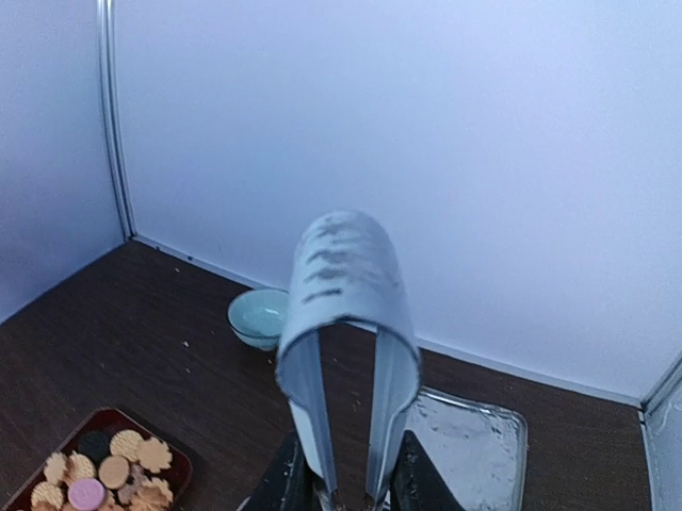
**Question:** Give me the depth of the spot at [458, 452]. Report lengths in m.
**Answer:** 0.394 meters.

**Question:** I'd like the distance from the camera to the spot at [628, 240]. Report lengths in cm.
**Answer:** 38.4 centimeters.

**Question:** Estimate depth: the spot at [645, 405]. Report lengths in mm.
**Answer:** 453 millimeters.

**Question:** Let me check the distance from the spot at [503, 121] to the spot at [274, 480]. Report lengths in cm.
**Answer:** 44.4 centimeters.

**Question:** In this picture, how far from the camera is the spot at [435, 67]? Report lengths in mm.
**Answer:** 399 millimeters.

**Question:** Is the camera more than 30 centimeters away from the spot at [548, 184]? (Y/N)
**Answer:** Y.

